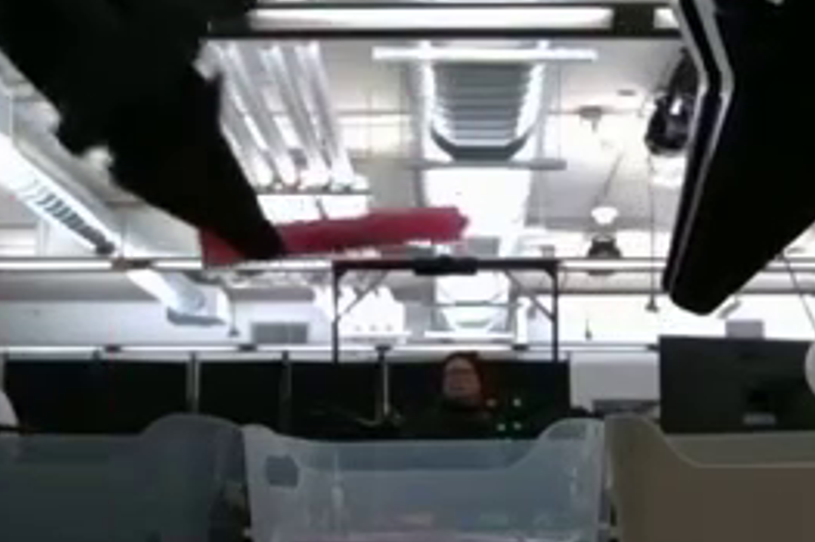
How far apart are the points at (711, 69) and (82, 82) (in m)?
0.205
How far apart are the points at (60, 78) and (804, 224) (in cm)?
24.4
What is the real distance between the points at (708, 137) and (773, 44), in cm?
4.5
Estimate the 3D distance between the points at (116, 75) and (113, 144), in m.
0.111
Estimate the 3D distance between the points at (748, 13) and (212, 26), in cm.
20.2
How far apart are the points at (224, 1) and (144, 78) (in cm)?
12.3
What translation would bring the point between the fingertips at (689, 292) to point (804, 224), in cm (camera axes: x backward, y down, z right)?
2.5, -1.3, 2.1
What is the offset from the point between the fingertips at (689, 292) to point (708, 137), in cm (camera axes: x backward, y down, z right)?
0.2, -3.9, 0.4
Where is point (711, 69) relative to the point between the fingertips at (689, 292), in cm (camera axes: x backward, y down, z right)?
0.4, -5.6, 0.5
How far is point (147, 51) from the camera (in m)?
0.339
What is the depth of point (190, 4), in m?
0.341
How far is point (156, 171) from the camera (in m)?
0.408
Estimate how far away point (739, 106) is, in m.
0.223
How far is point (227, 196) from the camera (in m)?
0.426
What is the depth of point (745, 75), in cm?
21.8
